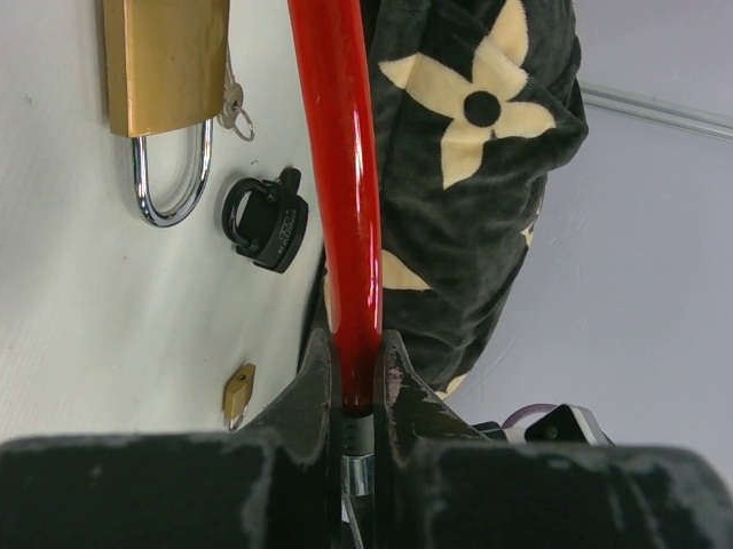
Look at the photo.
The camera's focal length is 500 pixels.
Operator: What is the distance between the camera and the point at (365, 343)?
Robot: Approximately 11.3 cm.
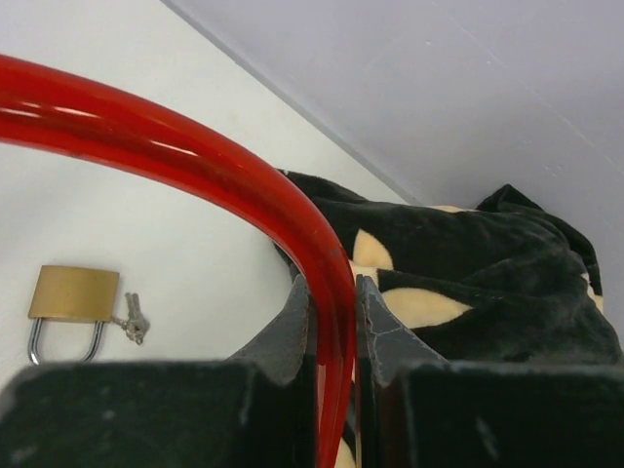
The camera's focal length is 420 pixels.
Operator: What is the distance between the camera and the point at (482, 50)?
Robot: Approximately 47.9 cm.
